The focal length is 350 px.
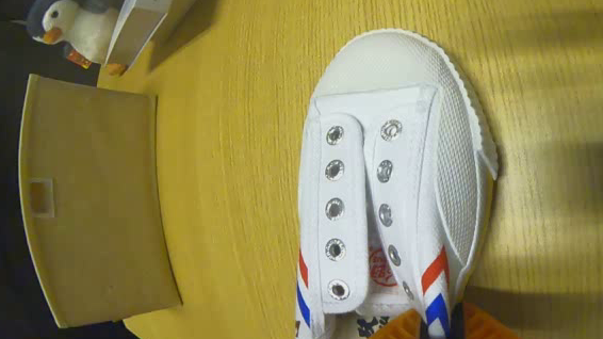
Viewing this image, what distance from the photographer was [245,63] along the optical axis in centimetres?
28.1

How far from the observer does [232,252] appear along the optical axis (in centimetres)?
29.4

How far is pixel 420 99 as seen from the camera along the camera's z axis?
133 millimetres

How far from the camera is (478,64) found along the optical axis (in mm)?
158

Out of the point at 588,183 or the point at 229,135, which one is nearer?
the point at 588,183

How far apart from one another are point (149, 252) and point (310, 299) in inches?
11.71

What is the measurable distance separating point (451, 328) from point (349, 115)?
4.32 inches

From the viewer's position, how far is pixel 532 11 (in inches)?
5.41

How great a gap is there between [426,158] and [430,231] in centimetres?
3.2

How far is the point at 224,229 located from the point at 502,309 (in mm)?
229

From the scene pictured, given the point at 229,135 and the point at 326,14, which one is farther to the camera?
the point at 229,135

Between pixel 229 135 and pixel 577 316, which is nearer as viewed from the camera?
pixel 577 316

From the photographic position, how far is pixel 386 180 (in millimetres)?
134

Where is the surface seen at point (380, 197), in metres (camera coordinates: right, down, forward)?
(0.031, 0.013, 0.135)

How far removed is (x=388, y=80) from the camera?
0.482ft

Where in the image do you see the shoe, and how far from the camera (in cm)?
[391,190], 13.1 cm

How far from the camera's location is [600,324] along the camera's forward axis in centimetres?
11.4

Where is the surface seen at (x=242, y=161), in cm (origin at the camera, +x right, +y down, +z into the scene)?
(-4.8, -0.7, 27.9)
